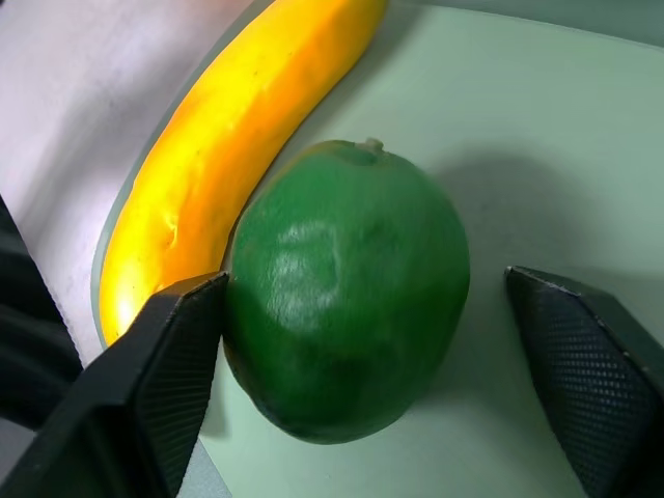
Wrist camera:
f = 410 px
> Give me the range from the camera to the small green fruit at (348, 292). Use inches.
Its depth is about 2.8 in.
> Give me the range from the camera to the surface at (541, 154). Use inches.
Its depth is about 4.3 in.
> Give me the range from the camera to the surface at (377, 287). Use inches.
Its depth is about 2.8 in.
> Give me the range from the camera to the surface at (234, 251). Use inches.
Its depth is about 3.7 in.
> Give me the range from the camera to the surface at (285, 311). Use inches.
Its depth is about 3.0 in.
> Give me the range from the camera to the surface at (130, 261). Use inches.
Its depth is about 5.0 in.
